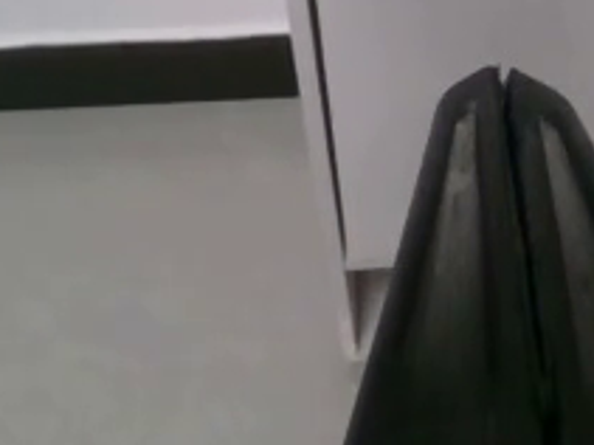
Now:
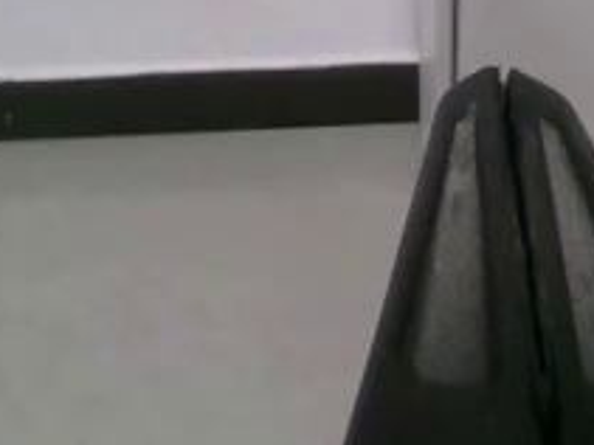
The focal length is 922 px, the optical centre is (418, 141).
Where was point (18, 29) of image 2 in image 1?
out of view
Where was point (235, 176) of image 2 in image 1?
[127, 160]
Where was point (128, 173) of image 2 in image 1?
[7, 156]
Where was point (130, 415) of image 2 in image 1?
out of view
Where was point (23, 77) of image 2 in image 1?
out of view
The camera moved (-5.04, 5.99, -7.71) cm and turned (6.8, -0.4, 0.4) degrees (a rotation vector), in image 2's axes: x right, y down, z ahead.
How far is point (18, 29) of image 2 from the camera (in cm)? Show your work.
In image 1: out of view, so can't triangulate
Estimated depth ~ 63.4 cm
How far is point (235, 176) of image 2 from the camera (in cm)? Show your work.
In image 1: (127, 160)
Lens distortion: small
With the camera's turn undone = (127, 160) rotated by (-6.8, 0.4, -0.4) degrees = (132, 272)
Parallax in x = 132 - 235 = -103 px
Pixels from centre = 132 - 418 = -286 px
Depth = (focal length * move right - pixels from centre * move ahead) / parallax = (922 * (-5.04) - (-286) * (-7.71)) / (-103) = (-4646.88 - 2205.06) / (-103) = -6851.94 / (-103) = 66.5 cm
